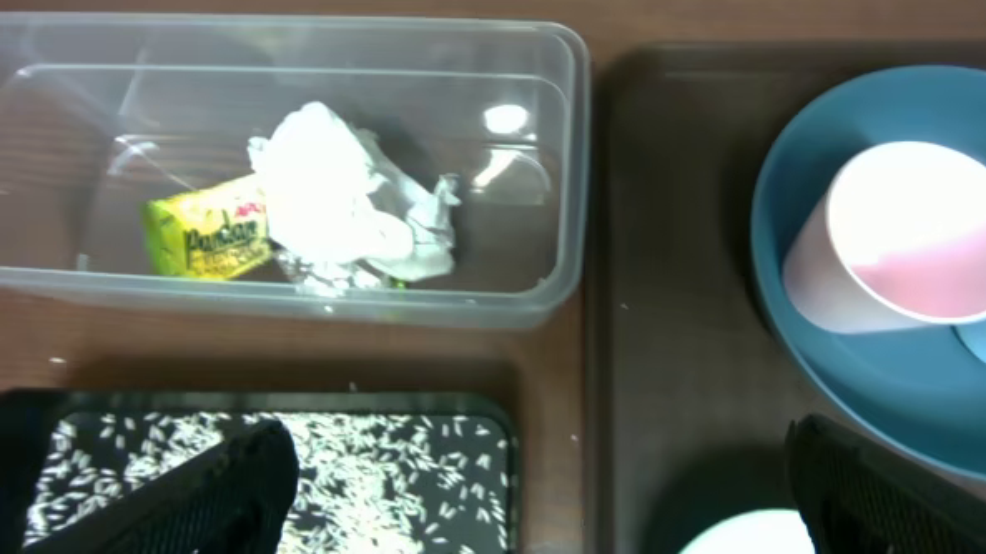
Query: To centre the white-pink cup in the photo, should the white-pink cup be slid left or right, as seen from the camera?
Result: left
Query: Suppose a straight sweep across the picture passes the white tissue and then the yellow-green wrapper. Does it end on the right or left side?
Result: left
Query: If someone accidentally deleted half the image and the white-pink cup vanished, which half went, right or left?
Result: right
Query: If the yellow-green wrapper were pushed sideways toward the image's nearest edge, would it go right or left?
Result: left
Query: Which half of the photo should I crop off to keep the part of the brown serving tray located at (700, 390), left or right?
Result: left
